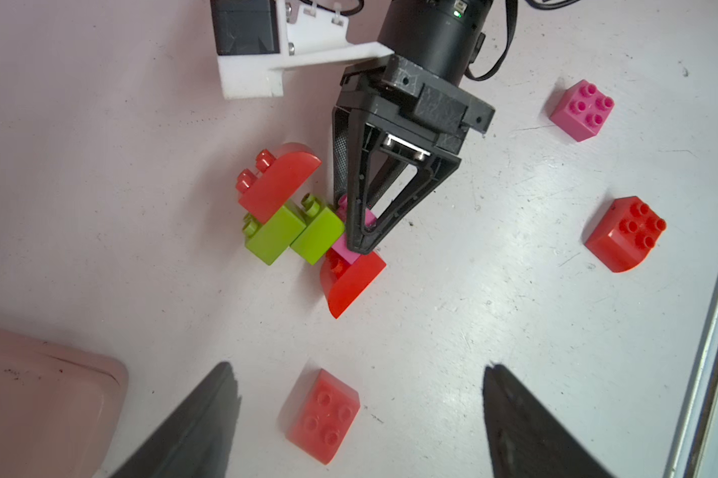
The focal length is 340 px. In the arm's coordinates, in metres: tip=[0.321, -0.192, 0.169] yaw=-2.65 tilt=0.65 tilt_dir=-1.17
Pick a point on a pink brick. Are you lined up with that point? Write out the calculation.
Pink brick: at (584, 107)
Spot straight below the gripper: (342, 312)
Gap right in the image ≈ 0.188 m
Gap up in the image ≈ 0.139 m
Image right, in the arm's axes = (cos(yaw), sin(yaw)) = (cos(-2.65), sin(-2.65)) = (-0.882, -0.472)
Image up, in the arm's axes = (-sin(yaw), cos(yaw)) = (0.472, -0.882)
Move = gap right × image right + gap up × image up = 0.188 × (-0.882, -0.472) + 0.139 × (0.472, -0.882) = (-0.100, -0.211) m
Goal = tip + move = (0.321, -0.192) + (-0.100, -0.211) = (0.221, -0.403) m
Length of the move = √((-0.100)² + (-0.211)²) = 0.233 m
Lined up (within 0.02 m)? 0.233 ≥ 0.02, so no
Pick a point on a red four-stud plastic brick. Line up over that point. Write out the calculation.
Red four-stud plastic brick: at (332, 405)
Spot straight below the gripper: (342, 312)
Gap right in the image ≈ -0.006 m
Gap up in the image ≈ -0.057 m
Image right, in the arm's axes = (cos(yaw), sin(yaw)) = (cos(-2.65), sin(-2.65)) = (-0.882, -0.472)
Image up, in the arm's axes = (-sin(yaw), cos(yaw)) = (0.472, -0.882)
Move = gap right × image right + gap up × image up = -0.006 × (-0.882, -0.472) + (-0.057) × (0.472, -0.882) = (-0.022, 0.053) m
Goal = tip + move = (0.321, -0.192) + (-0.022, 0.053) = (0.299, -0.139) m
Length of the move = √((-0.022)² + 0.053²) = 0.057 m
Lined up already (within 0.02 m)? 0.057 ≥ 0.02, so no
